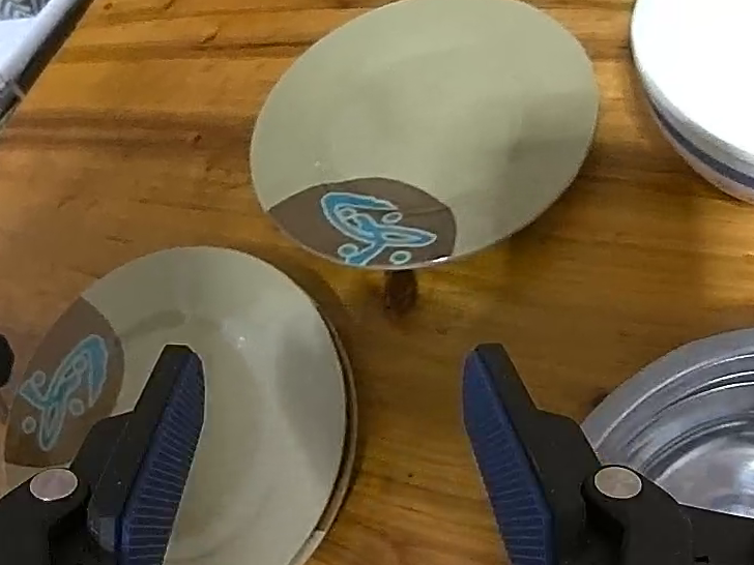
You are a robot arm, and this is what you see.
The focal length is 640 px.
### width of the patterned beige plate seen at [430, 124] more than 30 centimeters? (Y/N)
N

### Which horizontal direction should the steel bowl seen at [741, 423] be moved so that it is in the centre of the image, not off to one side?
left

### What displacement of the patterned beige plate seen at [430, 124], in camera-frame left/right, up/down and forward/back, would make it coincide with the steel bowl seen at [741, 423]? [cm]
right by 7.6 / down by 9.6 / back by 12.1

